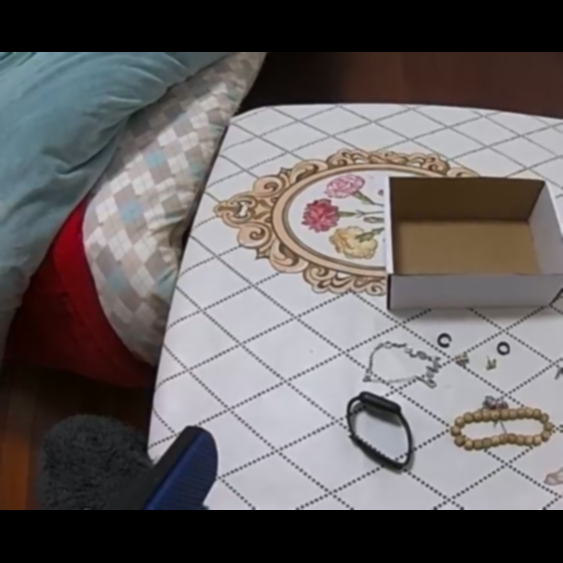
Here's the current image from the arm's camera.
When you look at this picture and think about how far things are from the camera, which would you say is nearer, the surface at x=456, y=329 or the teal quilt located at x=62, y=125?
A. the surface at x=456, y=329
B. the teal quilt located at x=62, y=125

A

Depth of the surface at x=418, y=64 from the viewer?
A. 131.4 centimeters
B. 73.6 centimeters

A

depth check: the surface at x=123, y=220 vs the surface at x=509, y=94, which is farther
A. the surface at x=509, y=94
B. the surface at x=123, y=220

A

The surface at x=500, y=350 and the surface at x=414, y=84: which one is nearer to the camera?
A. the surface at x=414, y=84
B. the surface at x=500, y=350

B

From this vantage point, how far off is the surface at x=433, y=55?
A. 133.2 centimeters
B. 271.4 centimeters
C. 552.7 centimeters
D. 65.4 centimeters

A

